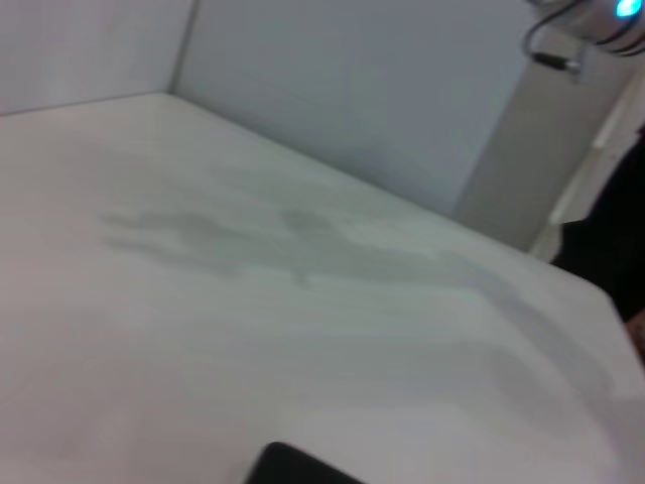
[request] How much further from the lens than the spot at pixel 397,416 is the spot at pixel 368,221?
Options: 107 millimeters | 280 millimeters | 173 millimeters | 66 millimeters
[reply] 280 millimeters
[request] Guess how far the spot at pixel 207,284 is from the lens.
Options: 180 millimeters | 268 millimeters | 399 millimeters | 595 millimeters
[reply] 399 millimeters
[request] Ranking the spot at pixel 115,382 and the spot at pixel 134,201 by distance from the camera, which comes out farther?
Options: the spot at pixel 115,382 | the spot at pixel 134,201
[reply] the spot at pixel 134,201
